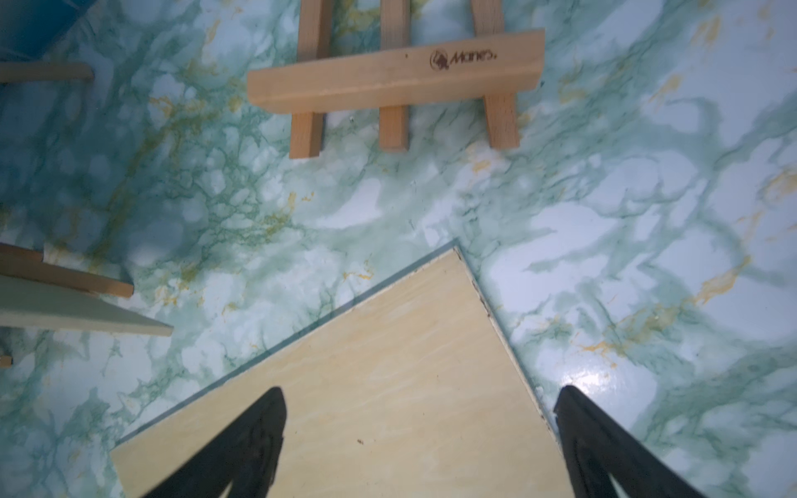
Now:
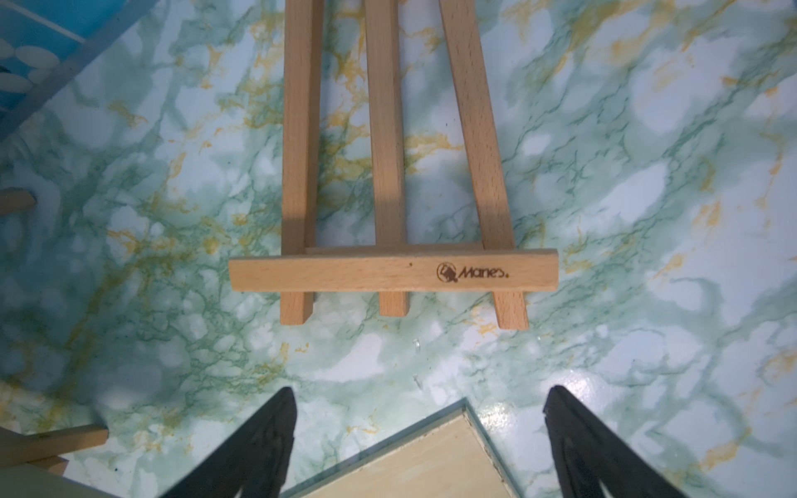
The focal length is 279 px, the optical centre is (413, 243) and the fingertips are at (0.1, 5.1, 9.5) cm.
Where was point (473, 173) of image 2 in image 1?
out of view
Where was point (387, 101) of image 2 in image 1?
out of view
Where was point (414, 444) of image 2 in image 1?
[405, 281]
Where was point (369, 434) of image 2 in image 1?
[364, 280]
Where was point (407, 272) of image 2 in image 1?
[403, 63]
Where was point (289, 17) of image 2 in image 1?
out of view
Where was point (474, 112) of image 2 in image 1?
out of view
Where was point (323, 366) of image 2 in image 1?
[325, 213]
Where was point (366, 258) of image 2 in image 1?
[367, 54]
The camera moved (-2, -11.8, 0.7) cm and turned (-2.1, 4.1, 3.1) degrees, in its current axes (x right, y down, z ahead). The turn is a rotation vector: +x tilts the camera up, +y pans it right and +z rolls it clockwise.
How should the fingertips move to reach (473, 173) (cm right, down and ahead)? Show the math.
Same point in image 1: out of view, so can't triangulate
Depth by eye ≈ 16.5 cm
Right of the camera ≈ 3.5 cm
Down from the camera ≈ -3.9 cm
Offset = (right, down, depth) − fingertips = (3.5, -3.9, 16.5) − (0.1, 5.1, 9.5) = (3.4, -9.0, 7.0) cm
Would the fingertips close on that exact spot? no
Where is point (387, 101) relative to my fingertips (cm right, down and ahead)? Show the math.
Same point in image 1: out of view, so can't triangulate
Depth by eye ≈ 17.8 cm
Right of the camera ≈ -1.7 cm
Down from the camera ≈ -8.5 cm
Offset = (right, down, depth) − fingertips = (-1.7, -8.5, 17.8) − (0.1, 5.1, 9.5) = (-1.8, -13.6, 8.3) cm
Would the fingertips close on that exact spot? no
